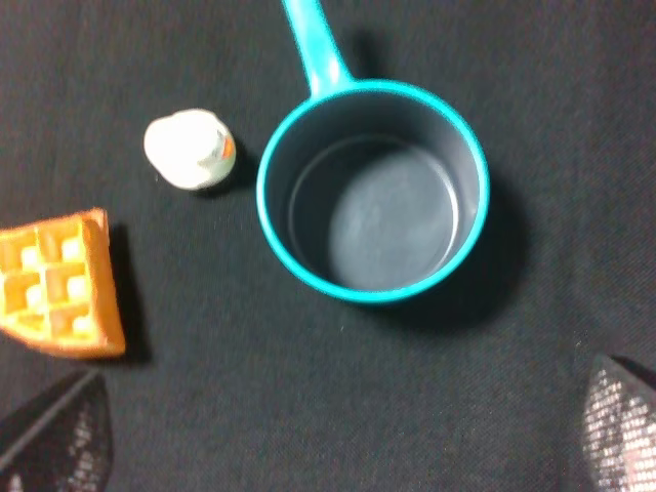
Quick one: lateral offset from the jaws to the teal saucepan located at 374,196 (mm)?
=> right: 30 mm
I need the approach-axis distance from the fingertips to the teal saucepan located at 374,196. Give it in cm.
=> 24.1 cm
